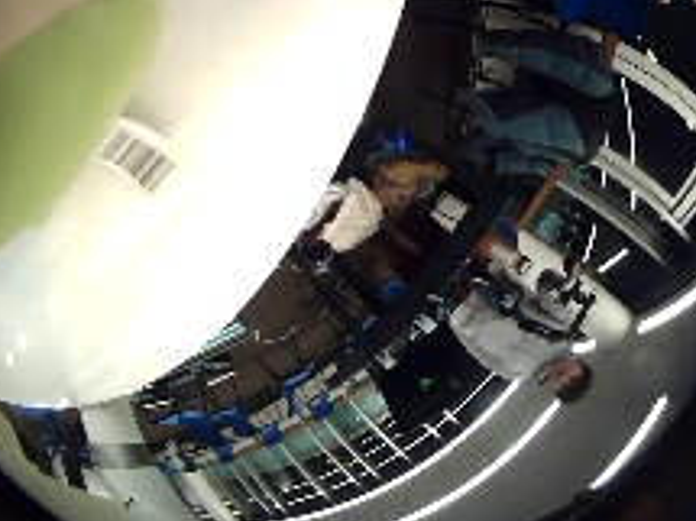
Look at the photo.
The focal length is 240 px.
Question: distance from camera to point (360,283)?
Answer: approx. 145.5 centimeters

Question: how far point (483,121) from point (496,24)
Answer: approx. 138.7 centimeters

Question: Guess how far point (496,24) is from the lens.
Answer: approx. 113.8 centimeters

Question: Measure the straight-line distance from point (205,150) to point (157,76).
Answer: approx. 4.4 centimeters

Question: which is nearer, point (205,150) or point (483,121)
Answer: point (205,150)

